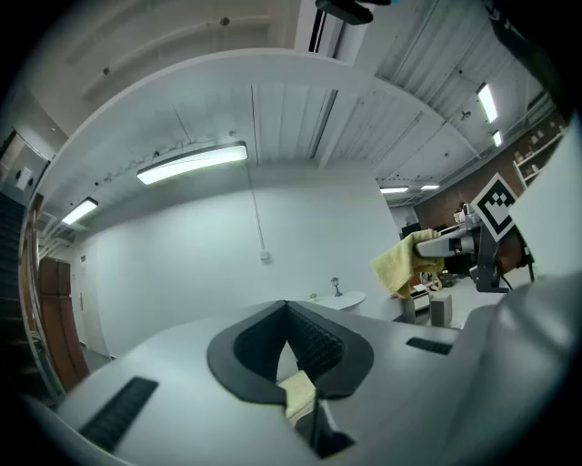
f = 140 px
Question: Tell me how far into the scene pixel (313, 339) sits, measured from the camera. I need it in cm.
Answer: 7.2 centimetres

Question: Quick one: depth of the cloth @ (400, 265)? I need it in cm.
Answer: 23.4 centimetres

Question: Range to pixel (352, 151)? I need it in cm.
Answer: 195.7 centimetres

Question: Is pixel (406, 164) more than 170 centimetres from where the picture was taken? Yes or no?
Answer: yes

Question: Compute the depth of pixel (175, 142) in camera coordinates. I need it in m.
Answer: 1.080 metres

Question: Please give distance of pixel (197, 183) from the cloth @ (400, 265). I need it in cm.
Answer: 215.1 centimetres

